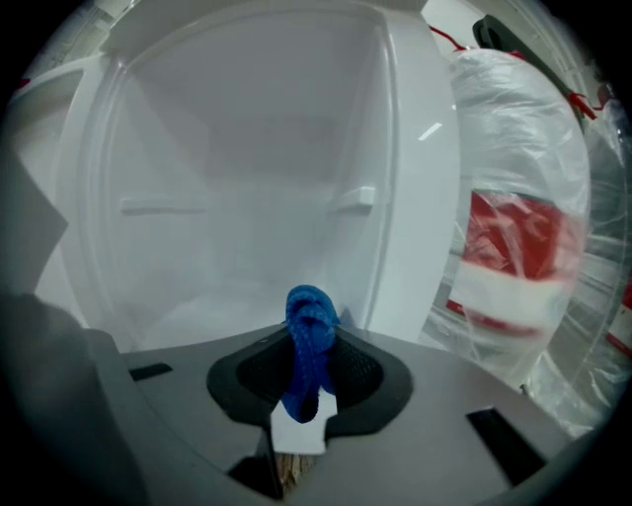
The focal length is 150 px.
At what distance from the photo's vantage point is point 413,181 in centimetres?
5.8

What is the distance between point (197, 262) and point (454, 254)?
0.341 meters

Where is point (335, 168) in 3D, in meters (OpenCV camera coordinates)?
(0.026, -0.118, 0.198)

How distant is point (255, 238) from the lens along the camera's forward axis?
0.220 metres

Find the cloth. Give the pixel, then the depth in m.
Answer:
[309,342], 0.088 m

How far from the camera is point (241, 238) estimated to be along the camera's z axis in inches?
8.60

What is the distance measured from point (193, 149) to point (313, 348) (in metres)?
0.306

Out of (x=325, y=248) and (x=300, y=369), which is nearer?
(x=300, y=369)

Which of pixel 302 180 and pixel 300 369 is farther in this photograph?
pixel 302 180

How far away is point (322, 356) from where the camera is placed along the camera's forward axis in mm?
87

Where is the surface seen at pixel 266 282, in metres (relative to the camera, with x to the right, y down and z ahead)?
(-0.085, 0.053, 0.239)

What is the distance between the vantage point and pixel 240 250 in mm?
223

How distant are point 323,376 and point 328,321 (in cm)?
4.3

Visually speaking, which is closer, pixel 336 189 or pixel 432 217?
pixel 432 217

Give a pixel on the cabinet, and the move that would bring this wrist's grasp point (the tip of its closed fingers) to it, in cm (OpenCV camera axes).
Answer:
(425,198), offset (5.8, -7.8, -4.7)

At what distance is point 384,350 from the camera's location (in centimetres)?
6.1

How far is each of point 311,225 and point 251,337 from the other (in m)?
0.172

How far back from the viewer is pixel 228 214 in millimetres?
208

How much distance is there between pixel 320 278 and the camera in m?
0.236
